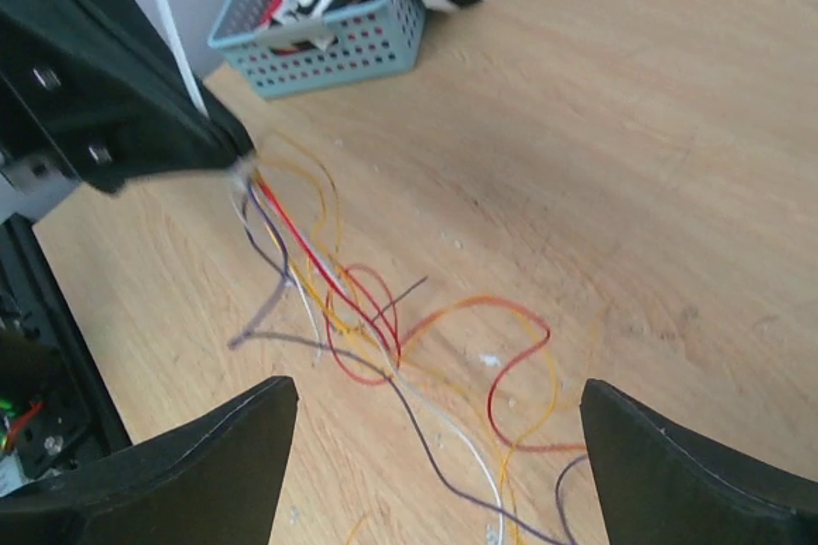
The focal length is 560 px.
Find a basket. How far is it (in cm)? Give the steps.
Location: (377, 33)
Endpoints: (209, 40), (419, 40)
Span in the image = 419 − 209 = 210 px
Actual span ≈ 21.5 cm
Depth = focal length × actual span / span in the image = 560 × 21.5 / 210 = 57.3 cm
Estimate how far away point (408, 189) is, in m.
0.486
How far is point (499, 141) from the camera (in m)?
0.476
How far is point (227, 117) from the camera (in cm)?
18.7
